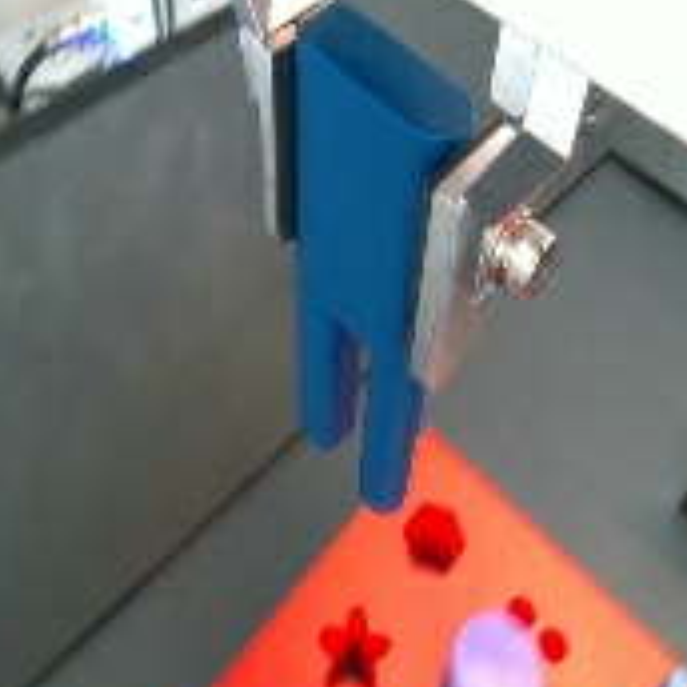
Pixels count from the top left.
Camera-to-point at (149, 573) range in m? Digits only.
0.397
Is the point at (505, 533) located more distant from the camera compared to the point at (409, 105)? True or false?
True.
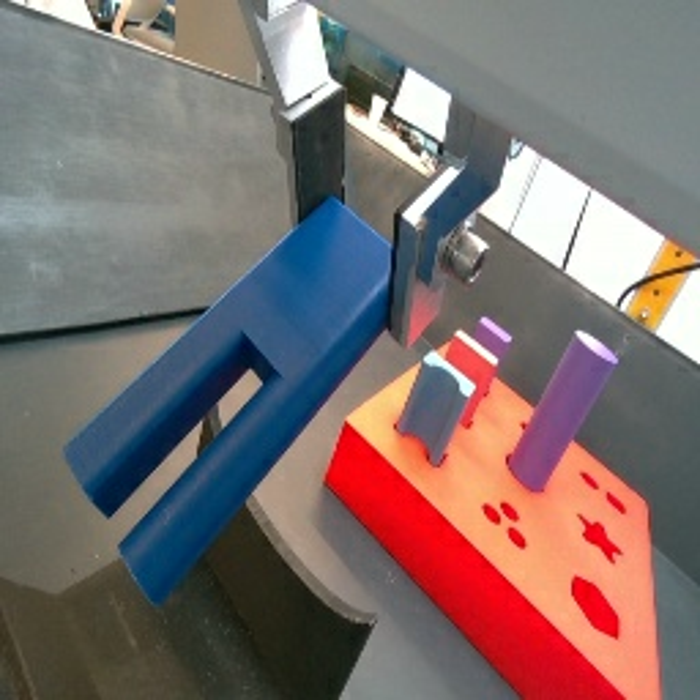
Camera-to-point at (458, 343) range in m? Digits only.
0.369
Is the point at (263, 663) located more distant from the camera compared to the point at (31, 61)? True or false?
False.
